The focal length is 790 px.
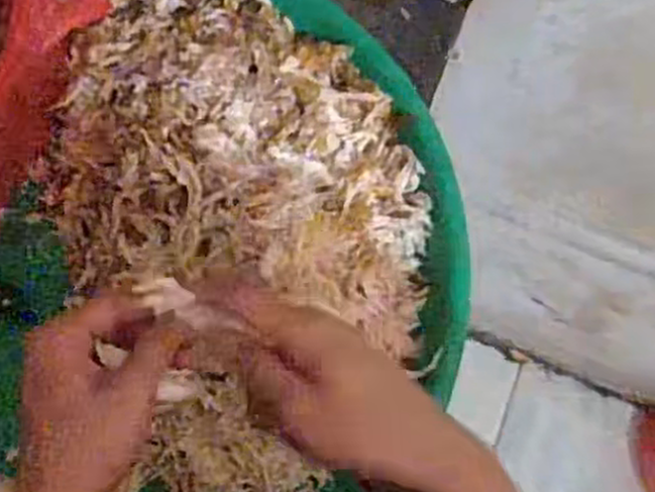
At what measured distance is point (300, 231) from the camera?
55.8cm

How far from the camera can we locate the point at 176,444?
2.017 ft

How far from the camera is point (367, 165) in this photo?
643 mm

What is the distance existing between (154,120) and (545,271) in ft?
3.028

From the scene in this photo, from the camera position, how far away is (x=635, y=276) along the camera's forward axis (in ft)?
4.151

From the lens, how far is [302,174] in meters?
0.588

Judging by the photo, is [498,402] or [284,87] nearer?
[284,87]

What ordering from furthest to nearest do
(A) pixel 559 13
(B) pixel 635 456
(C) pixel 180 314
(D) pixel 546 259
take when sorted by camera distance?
(B) pixel 635 456 → (D) pixel 546 259 → (A) pixel 559 13 → (C) pixel 180 314

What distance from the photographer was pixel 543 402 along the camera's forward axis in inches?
67.35

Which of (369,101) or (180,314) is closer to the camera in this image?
(180,314)

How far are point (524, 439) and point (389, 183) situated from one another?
1.223 m

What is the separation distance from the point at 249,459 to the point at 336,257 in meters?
0.169

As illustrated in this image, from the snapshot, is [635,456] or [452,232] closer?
[452,232]

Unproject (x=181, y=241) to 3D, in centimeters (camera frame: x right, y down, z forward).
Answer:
(-11.1, -0.3, 59.2)

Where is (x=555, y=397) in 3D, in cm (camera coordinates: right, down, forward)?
(46.0, 30.6, 169.8)

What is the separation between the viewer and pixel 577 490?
1744mm

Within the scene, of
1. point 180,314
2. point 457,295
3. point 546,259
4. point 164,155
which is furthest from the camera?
point 546,259

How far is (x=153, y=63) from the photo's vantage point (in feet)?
2.157

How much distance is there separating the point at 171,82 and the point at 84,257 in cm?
16.1

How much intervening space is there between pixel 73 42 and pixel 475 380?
1302mm

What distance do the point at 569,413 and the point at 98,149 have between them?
1310 mm

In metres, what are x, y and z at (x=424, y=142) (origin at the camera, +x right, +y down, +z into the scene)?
(0.080, -0.087, 0.671)

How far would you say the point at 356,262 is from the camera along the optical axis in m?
0.616
